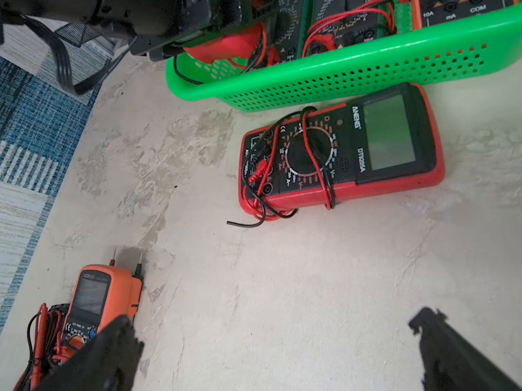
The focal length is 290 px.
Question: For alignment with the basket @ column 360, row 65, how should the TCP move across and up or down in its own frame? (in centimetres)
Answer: It's 6.3 centimetres right and 5.2 centimetres up in the gripper's frame.

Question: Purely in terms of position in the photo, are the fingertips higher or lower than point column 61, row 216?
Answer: In the photo, the fingertips appear lower than point column 61, row 216.

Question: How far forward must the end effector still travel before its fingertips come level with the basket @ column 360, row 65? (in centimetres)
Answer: That'd be 17.4 centimetres.

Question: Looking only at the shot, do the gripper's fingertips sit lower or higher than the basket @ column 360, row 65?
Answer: The gripper's fingertips are lower in the shot.

